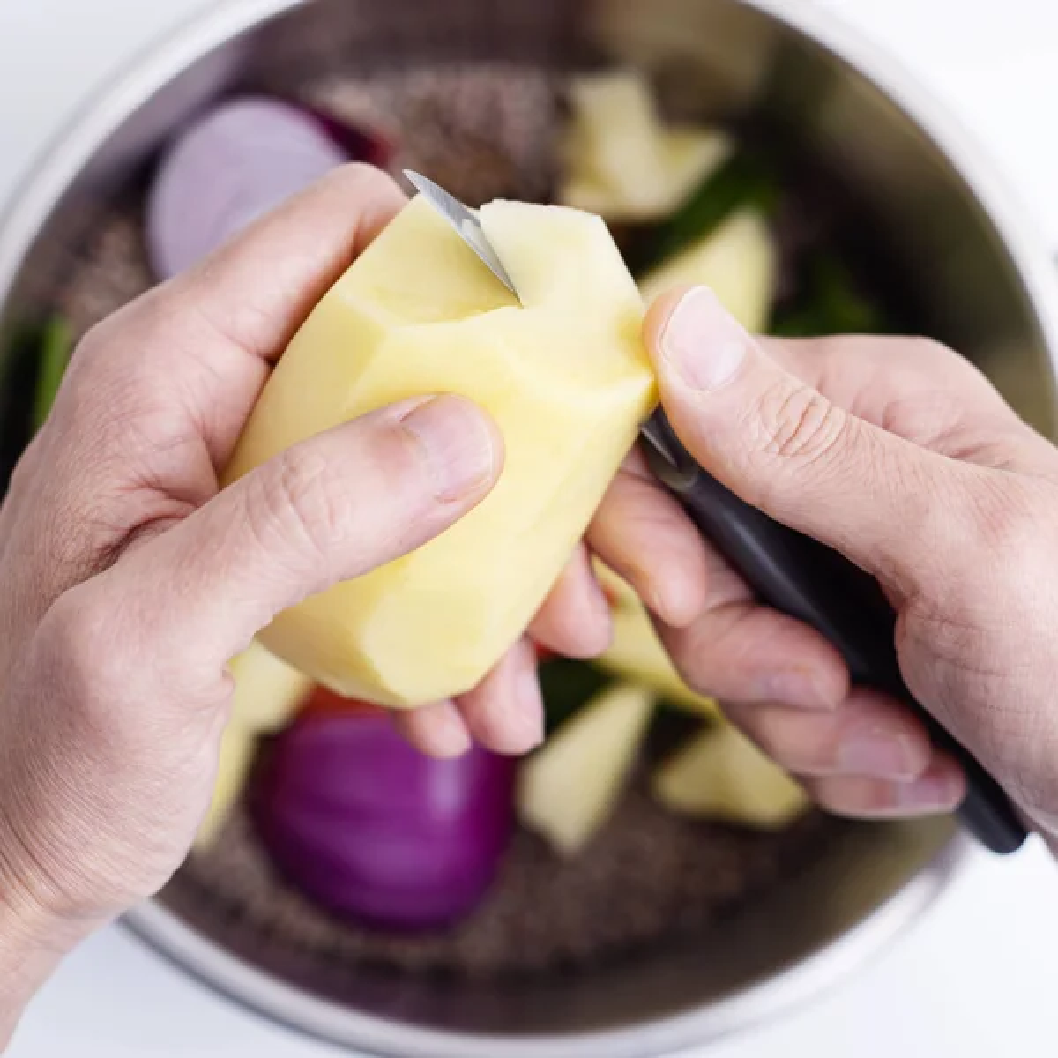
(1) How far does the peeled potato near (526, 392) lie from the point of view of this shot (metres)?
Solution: 0.315
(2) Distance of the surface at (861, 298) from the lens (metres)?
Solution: 0.519
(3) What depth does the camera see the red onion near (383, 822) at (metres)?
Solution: 0.475
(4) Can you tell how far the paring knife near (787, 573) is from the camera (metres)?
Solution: 0.368
